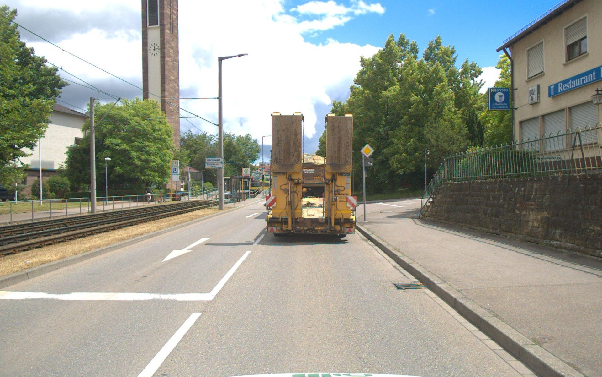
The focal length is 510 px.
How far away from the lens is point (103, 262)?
10.4m

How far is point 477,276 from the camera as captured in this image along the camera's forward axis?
26.0 ft

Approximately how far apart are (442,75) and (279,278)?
38.5m

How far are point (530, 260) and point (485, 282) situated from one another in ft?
7.83

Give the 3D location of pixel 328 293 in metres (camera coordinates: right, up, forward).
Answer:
(0.34, -1.52, 7.48)

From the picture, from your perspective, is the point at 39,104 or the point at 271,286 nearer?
the point at 271,286

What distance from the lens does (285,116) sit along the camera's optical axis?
13.7 meters

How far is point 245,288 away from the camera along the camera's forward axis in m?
7.76

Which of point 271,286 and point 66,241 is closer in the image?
point 271,286

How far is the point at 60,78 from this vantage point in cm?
3203

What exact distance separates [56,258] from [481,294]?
28.0 ft

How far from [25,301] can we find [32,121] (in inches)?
906

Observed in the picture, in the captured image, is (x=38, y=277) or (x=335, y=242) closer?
(x=38, y=277)

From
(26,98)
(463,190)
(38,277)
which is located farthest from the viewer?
(26,98)

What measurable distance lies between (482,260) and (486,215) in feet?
17.7

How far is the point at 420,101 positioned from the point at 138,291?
125ft

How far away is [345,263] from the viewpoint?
10.4 m

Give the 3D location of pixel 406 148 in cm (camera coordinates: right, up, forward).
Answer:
(850, 299, 4286)

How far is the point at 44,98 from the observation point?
31.7 meters

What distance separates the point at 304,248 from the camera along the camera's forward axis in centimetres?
1309

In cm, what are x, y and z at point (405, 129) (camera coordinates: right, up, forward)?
(863, 459, 4377)

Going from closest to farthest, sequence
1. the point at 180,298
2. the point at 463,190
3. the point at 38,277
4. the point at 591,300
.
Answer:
1. the point at 591,300
2. the point at 180,298
3. the point at 38,277
4. the point at 463,190

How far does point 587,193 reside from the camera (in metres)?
9.89
